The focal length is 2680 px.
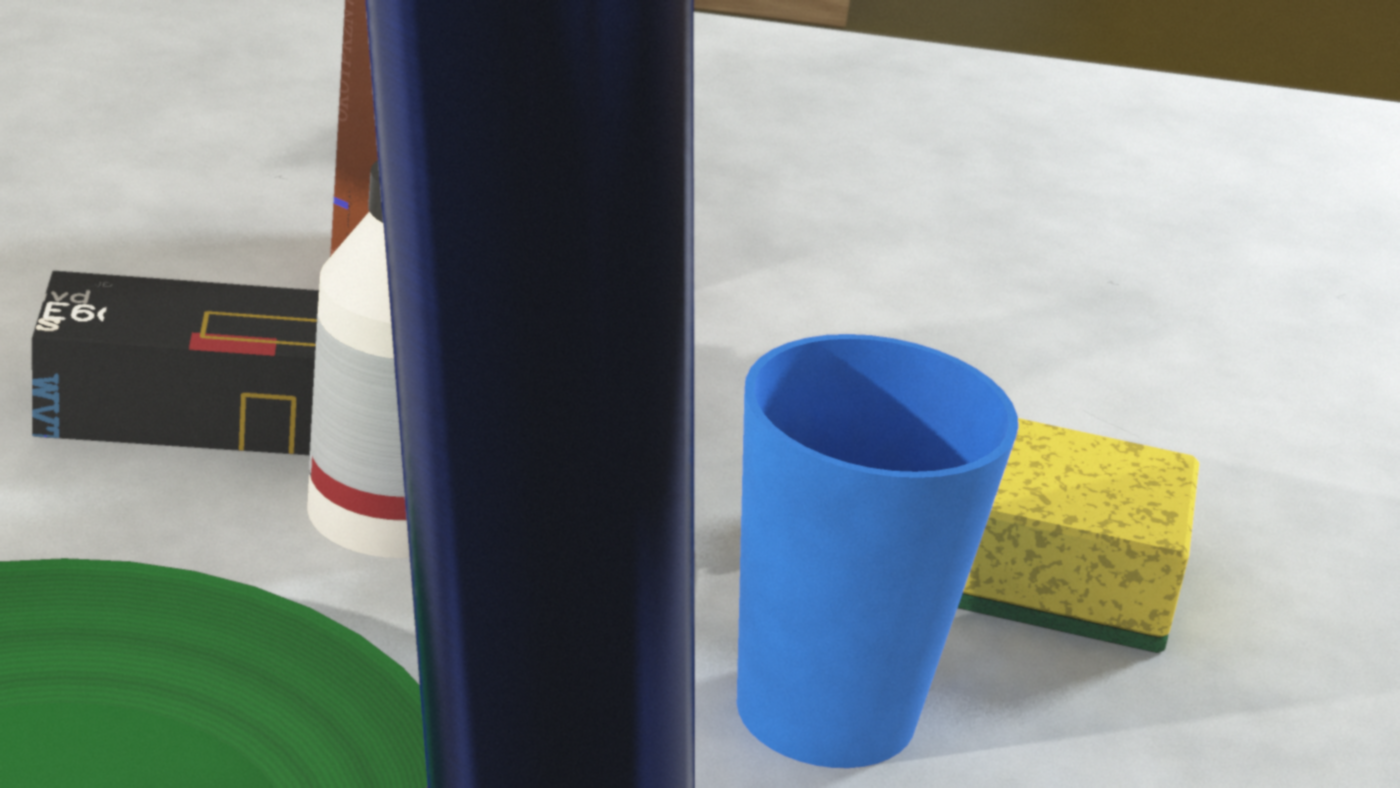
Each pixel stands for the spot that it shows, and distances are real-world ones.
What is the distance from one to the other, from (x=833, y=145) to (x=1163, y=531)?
1.239 ft

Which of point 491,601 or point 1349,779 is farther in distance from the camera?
point 1349,779

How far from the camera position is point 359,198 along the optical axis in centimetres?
100.4

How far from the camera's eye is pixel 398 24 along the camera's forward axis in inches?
15.47

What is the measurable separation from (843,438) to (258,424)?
22.0 centimetres

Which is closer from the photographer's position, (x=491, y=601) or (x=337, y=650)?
(x=491, y=601)

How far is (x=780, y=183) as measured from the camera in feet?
3.860

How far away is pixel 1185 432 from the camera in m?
1.029

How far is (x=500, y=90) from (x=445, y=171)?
0.060 feet

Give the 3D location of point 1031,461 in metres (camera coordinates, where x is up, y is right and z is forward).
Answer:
(-0.023, 0.113, 0.917)

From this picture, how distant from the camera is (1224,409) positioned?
104.9 centimetres

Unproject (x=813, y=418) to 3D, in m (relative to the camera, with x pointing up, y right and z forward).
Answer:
(-0.008, 0.035, 0.830)

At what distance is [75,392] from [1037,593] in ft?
1.100

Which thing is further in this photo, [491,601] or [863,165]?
[863,165]

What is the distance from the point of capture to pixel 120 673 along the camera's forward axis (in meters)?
0.808

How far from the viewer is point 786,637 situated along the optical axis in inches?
31.51

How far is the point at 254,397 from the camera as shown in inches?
36.46
